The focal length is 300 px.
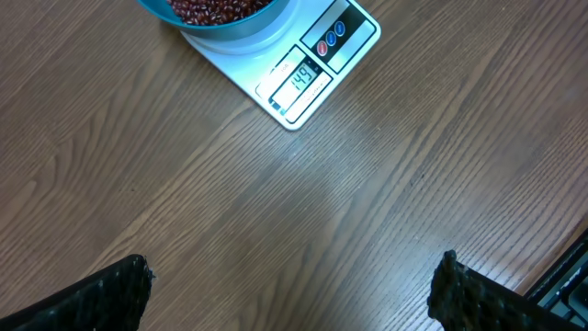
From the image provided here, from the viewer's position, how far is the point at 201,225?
0.337 m

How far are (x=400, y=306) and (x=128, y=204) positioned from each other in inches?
12.86

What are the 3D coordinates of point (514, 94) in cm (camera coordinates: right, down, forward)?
(24.5, -8.1, 32.9)

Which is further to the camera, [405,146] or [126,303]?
[405,146]

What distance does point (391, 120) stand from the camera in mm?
334

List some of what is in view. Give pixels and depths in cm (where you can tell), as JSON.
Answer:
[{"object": "blue bowl", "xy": [241, 26]}, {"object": "white scale", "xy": [312, 78], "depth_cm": 32.2}]

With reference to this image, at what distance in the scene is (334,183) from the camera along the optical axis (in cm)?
33.3

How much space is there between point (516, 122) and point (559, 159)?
0.199 feet

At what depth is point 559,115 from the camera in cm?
32.6

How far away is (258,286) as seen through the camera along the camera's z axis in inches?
13.06

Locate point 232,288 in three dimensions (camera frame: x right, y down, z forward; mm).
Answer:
(-70, 136, 333)

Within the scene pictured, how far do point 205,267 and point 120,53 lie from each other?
0.883ft

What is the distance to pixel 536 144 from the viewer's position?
1.068 feet

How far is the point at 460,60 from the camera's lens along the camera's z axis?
0.334 m

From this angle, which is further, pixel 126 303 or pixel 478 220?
pixel 478 220

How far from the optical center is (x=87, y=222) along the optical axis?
0.343m

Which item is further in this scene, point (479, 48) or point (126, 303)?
point (479, 48)

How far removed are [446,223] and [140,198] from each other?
0.347 metres
